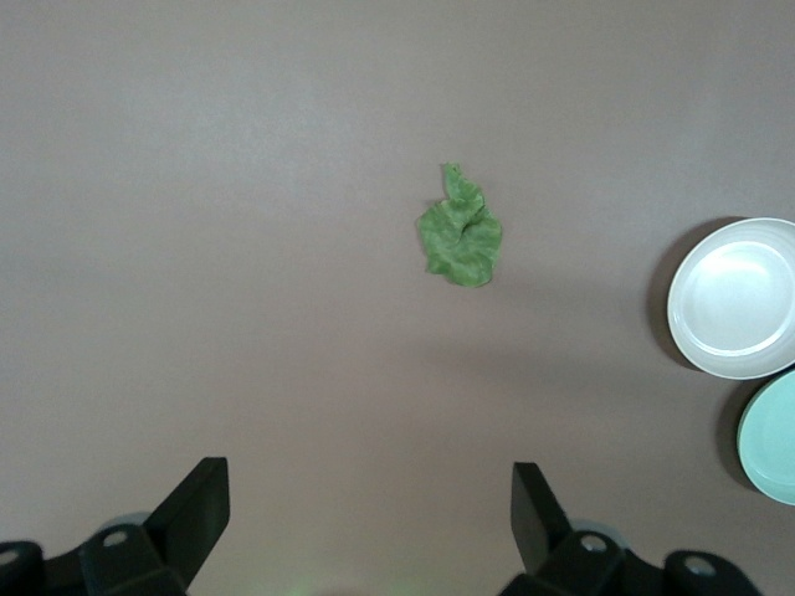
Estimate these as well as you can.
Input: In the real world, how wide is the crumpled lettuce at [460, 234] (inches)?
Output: 3.8
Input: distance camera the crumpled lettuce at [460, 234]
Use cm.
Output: 57.4
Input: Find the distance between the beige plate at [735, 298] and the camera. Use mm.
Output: 586
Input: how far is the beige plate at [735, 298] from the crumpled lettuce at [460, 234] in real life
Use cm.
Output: 34.9
